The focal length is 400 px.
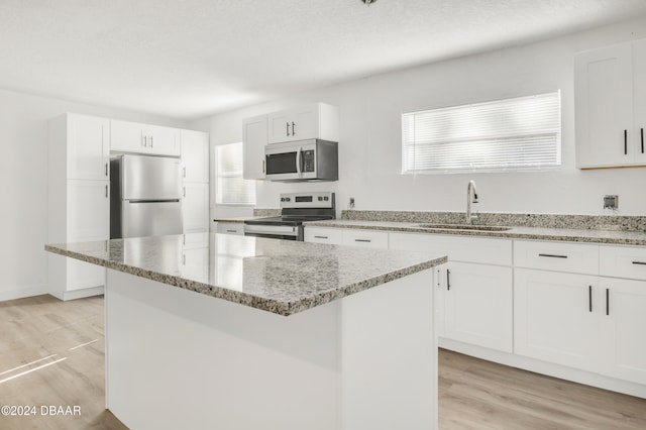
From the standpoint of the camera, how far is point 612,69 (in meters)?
2.51

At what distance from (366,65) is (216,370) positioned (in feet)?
10.3

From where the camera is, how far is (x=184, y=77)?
13.4 ft

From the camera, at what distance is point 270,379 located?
1.27m

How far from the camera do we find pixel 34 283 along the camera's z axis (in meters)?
4.79

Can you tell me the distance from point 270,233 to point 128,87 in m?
2.30

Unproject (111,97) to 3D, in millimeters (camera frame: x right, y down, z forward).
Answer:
(-2562, -1425, 4805)

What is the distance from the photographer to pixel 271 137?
457 cm

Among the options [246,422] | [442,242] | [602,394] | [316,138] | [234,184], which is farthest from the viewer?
[234,184]

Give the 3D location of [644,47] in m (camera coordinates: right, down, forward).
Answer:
(1.95, -1.01, 2.40)

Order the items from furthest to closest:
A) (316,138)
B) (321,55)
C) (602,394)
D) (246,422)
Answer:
(316,138)
(321,55)
(602,394)
(246,422)

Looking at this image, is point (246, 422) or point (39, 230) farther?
point (39, 230)

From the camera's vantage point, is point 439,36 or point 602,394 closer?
point 602,394

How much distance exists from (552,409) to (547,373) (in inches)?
18.3

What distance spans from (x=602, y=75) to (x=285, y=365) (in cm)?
269

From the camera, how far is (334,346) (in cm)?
111

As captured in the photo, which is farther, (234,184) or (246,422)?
(234,184)

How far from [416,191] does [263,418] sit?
2.87m

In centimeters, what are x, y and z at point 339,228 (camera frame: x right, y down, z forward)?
(15, 12, 358)

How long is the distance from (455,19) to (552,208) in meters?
1.59

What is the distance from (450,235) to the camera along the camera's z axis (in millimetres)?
2906

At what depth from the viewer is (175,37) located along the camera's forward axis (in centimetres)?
310

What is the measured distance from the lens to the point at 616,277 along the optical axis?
227 cm
